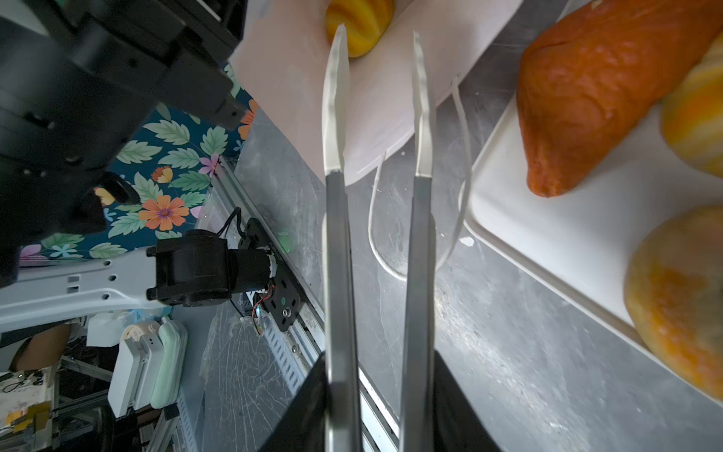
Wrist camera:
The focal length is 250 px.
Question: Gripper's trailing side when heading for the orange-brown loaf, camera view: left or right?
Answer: Left.

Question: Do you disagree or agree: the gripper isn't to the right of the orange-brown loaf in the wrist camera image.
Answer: Agree.

